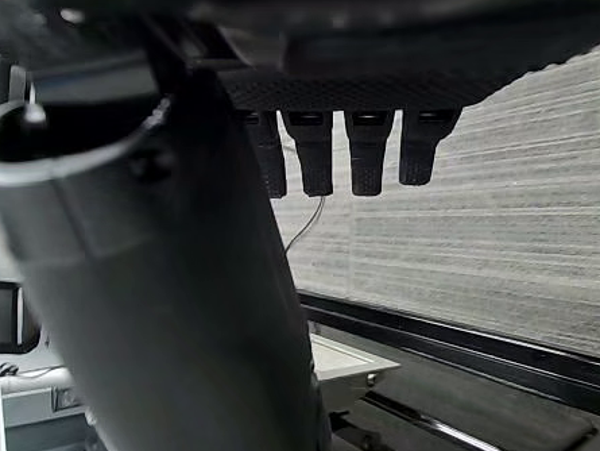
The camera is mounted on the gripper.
[INFO] viewer distance to the point at (216,196): 2.1 inches
[INFO] the point at (357,128) z-depth: 5.6 inches
[INFO] the point at (366,207) depth (from camera): 39.3 inches
